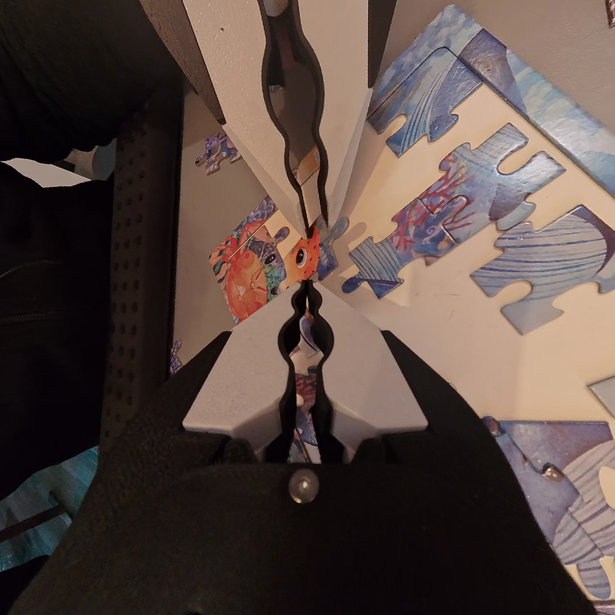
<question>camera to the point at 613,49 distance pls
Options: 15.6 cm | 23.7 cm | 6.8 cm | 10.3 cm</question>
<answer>10.3 cm</answer>
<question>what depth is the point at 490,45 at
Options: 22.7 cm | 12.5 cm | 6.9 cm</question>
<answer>12.5 cm</answer>
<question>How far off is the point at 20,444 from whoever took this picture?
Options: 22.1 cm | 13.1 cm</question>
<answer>22.1 cm</answer>
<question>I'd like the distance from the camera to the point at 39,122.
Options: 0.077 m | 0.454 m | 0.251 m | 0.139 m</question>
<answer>0.251 m</answer>
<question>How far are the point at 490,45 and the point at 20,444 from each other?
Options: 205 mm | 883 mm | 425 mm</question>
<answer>425 mm</answer>
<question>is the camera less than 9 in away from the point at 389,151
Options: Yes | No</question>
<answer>Yes</answer>
